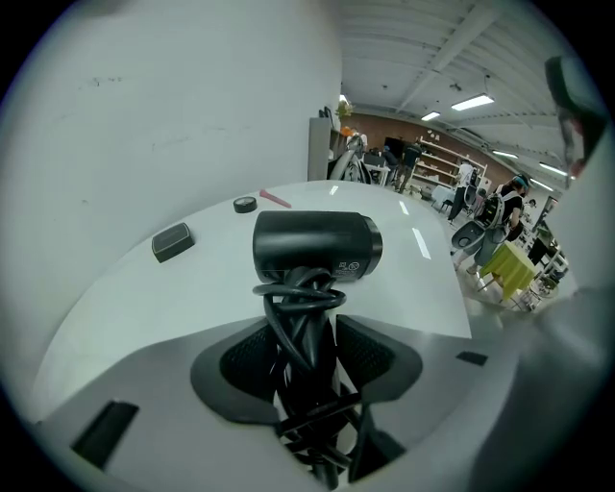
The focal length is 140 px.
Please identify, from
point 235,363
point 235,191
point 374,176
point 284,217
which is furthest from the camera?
point 374,176

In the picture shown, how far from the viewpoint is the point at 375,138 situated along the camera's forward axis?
124.87 inches

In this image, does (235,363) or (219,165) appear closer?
(235,363)

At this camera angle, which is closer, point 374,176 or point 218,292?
point 218,292

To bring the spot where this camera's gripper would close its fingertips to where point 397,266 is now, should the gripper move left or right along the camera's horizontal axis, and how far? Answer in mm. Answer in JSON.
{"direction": "right", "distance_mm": 118}

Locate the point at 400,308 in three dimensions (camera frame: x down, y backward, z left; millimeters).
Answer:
(67, -133, -100)

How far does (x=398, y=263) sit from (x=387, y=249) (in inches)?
1.24

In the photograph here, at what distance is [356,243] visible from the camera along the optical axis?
12.5 centimetres

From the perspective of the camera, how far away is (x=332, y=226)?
127mm

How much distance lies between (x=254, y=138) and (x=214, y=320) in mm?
515

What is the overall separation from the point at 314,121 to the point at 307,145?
0.506 ft

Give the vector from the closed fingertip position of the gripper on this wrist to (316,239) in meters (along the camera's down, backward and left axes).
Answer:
(-0.059, -0.012, 0.000)

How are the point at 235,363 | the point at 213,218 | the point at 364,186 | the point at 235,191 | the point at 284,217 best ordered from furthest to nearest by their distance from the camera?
the point at 364,186, the point at 235,191, the point at 213,218, the point at 284,217, the point at 235,363

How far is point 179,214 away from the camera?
0.255 meters

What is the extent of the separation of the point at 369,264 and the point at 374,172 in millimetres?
3458

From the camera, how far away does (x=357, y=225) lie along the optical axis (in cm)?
13.0

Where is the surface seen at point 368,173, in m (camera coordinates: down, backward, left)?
(-0.673, -1.188, -0.563)

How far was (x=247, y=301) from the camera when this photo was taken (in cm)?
13.4

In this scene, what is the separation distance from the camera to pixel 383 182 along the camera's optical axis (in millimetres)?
2903

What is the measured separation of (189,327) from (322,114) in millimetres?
1262

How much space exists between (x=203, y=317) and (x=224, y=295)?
31mm

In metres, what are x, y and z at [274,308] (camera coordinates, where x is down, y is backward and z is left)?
(0.043, -0.095, 0.023)

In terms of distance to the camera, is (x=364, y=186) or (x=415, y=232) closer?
(x=415, y=232)

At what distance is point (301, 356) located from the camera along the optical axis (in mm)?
83

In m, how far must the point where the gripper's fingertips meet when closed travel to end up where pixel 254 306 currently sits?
0.063

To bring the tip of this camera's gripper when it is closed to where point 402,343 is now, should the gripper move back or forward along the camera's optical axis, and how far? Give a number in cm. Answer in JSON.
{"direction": "back", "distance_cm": 5.1}

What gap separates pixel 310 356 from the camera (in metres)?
0.084
